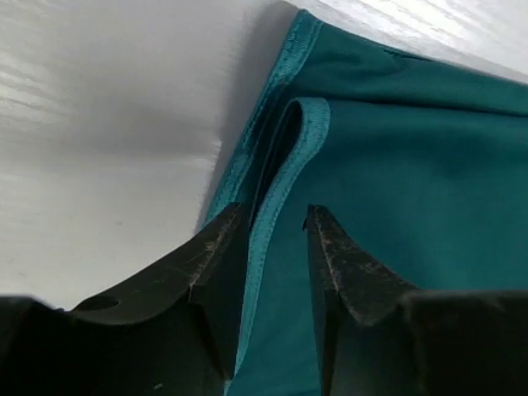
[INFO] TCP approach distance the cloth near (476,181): 44 mm
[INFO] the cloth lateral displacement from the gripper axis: right 87 mm
